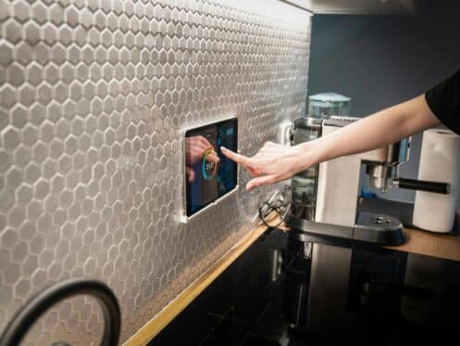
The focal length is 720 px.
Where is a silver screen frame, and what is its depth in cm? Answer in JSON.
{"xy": [184, 174], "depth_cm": 130.8}
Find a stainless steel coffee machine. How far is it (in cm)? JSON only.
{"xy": [343, 185], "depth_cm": 166.6}
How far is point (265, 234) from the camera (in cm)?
169.8
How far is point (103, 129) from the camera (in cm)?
110.6
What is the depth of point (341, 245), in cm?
165.3
